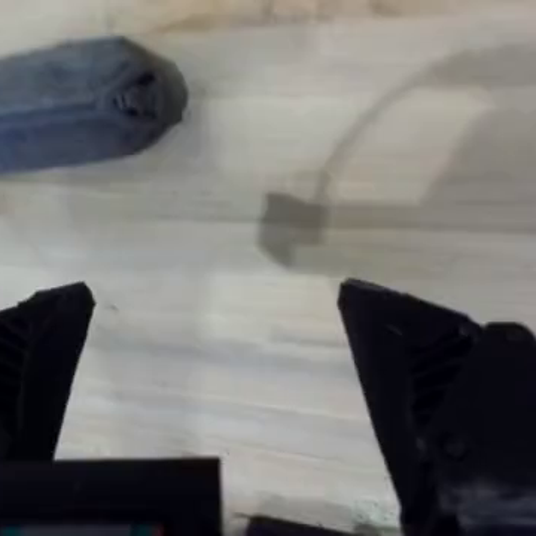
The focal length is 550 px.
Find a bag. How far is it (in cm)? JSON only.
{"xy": [27, 103], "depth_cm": 35.1}
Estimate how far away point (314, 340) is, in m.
0.404
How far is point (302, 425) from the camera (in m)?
0.421
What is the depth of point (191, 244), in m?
0.419
